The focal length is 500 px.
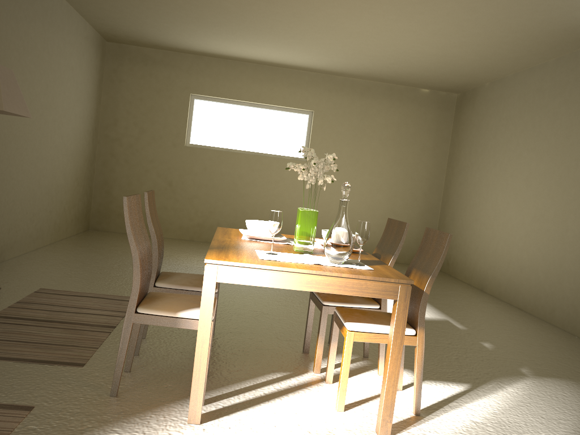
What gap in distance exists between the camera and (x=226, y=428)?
2368 millimetres

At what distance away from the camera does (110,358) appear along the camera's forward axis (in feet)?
9.93

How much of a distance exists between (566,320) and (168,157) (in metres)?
6.01

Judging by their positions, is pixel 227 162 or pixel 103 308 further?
pixel 227 162

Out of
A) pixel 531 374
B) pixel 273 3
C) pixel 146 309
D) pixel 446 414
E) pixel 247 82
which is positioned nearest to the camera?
pixel 146 309

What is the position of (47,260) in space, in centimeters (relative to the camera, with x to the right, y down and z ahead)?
(-266, 47, 551)

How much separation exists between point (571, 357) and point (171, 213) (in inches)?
236

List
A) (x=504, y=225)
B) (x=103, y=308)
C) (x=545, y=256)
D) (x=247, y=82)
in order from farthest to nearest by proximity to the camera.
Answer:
(x=247, y=82)
(x=504, y=225)
(x=545, y=256)
(x=103, y=308)

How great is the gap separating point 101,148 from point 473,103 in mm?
5926

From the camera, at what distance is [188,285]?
3.12 m

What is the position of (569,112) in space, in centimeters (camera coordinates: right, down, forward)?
(307, -115, 551)

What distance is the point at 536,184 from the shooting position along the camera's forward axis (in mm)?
5964

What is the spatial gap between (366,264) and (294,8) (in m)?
3.57

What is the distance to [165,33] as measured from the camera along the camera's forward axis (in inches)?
273

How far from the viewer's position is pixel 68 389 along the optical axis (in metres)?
2.56

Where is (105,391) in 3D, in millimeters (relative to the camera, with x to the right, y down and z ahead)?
(-953, 897, 2588)

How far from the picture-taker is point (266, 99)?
8214mm

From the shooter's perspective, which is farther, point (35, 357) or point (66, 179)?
point (66, 179)

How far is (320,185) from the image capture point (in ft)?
27.7

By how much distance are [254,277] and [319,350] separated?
1069mm

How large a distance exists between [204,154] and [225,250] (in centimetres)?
579

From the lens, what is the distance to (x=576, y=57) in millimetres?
5495

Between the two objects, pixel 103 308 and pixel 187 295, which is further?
pixel 103 308
